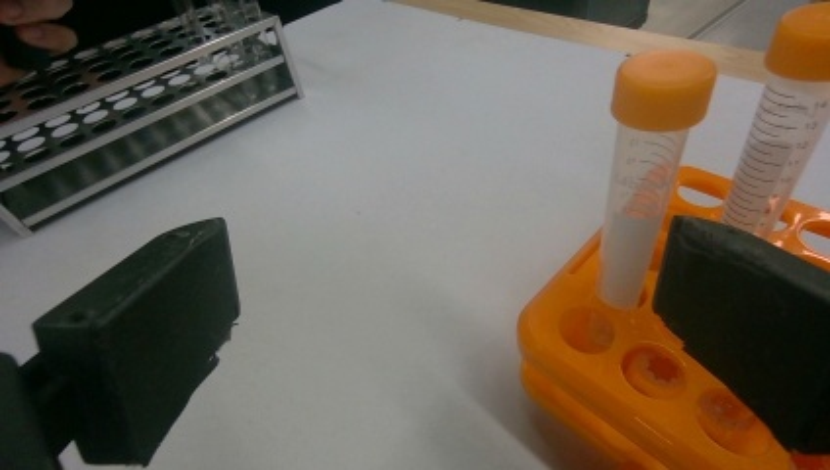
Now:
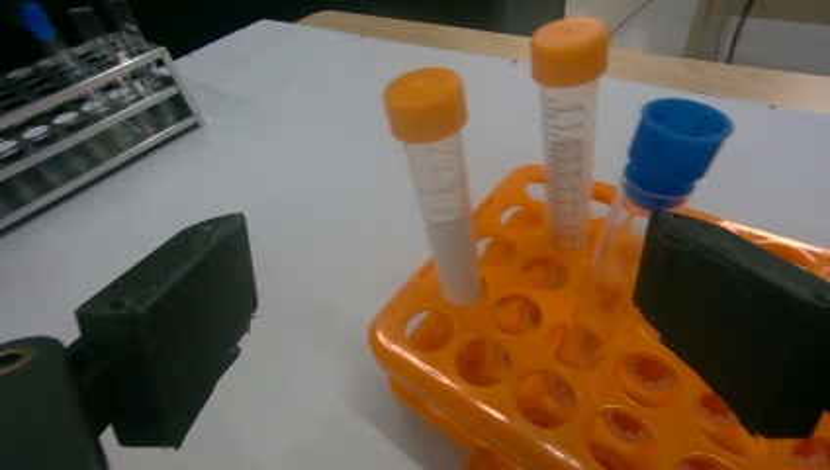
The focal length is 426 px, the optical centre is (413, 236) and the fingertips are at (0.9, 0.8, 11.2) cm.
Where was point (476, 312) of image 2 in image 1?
[639, 317]
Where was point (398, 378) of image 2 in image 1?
[548, 378]
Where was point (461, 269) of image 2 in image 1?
[633, 271]
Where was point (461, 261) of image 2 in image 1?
[637, 262]
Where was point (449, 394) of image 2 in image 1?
[616, 403]
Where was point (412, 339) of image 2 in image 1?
[566, 338]
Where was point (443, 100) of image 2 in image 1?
[693, 88]
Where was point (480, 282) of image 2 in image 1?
[643, 287]
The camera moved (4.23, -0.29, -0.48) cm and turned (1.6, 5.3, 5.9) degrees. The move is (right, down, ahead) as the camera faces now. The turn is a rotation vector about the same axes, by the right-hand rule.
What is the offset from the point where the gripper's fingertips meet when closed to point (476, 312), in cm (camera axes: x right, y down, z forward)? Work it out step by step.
In image 1: (639, 317)
Lens distortion: small
Without the rotation = (639, 317) rotated by (-1.6, -5.3, -5.9) degrees = (599, 305)
Parallax in x = 599 - 476 = 123 px
Pixels from centre = 599 - 413 = 186 px
Depth = (focal length * move right - pixels from centre * move ahead) / parallax = (426 * 4.23 - 186 * (-0.48)) / 123 = (1801.98 - (-89.28)) / 123 = 1891.26 / 123 = 15.4 cm
Right of the camera = (x - centre x) * depth / focal length = (476 - 413) * 15.4 / 426 = 2.3 cm
Down from the camera = (y - centre y) * depth / focal length = (312 - 236) * 15.4 / 426 = 2.7 cm
Offset = (right, down, depth) - fingertips = (2.3, 2.7, 15.4) - (0.9, 0.8, 11.2) = (1.4, 1.9, 4.2) cm
Between the fingers? no
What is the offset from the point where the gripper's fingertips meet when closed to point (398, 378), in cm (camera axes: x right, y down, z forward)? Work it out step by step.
In image 1: (548, 378)
Lens distortion: small
Without the rotation = (548, 378) rotated by (-1.6, -5.3, -5.9) degrees = (521, 375)
Parallax in x = 521 - 398 = 123 px
Pixels from centre = 521 - 413 = 108 px
Depth = (focal length * move right - pixels from centre * move ahead) / parallax = (426 * 4.23 - 108 * (-0.48)) / 123 = (1801.98 - (-51.84)) / 123 = 1853.82 / 123 = 15.1 cm
Right of the camera = (x - centre x) * depth / focal length = (398 - 413) * 15.1 / 426 = -0.5 cm
Down from the camera = (y - centre y) * depth / focal length = (378 - 236) * 15.1 / 426 = 5.0 cm
Offset = (right, down, depth) - fingertips = (-0.5, 5.0, 15.1) - (0.9, 0.8, 11.2) = (-1.4, 4.2, 3.9) cm
Between the fingers? no
